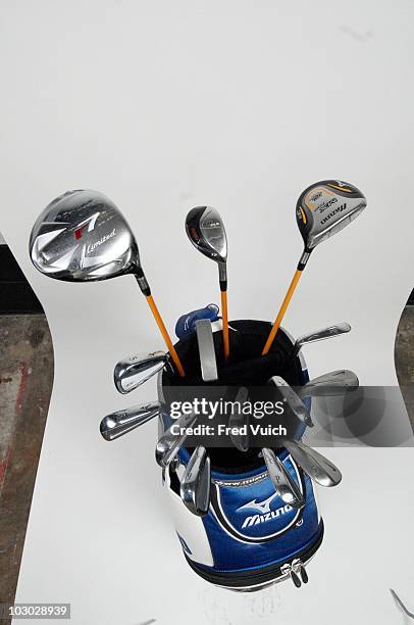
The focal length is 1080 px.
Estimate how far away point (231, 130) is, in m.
1.963
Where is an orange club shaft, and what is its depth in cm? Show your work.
Pixel: (281, 311)
Edge pixels: (263, 354), (300, 270)
Span in pixels = sqrt((300 - 263)^2 + (354 - 270)^2) = 92 px
True span: about 13.0 cm
Depth = focal length * true span / span in pixels = 1080 * 13.0 / 92 = 152.6 cm
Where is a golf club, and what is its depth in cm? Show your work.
Pixel: (91, 246)
Edge pixels: (48, 205), (183, 369)
Span in pixels = sqrt((183 - 48)^2 + (369 - 205)^2) = 212 px
True span: about 27.7 cm
Depth = focal length * true span / span in pixels = 1080 * 27.7 / 212 = 141.1 cm
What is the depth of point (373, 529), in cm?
172.7
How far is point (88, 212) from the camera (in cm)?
144.0
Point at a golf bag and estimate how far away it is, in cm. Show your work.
Pixel: (244, 480)
Edge pixels: (231, 323), (252, 590)
Span in pixels = sqrt((252 - 231)^2 + (590 - 323)^2) = 268 px
True span: about 37.9 cm
Depth = focal length * true span / span in pixels = 1080 * 37.9 / 268 = 152.7 cm
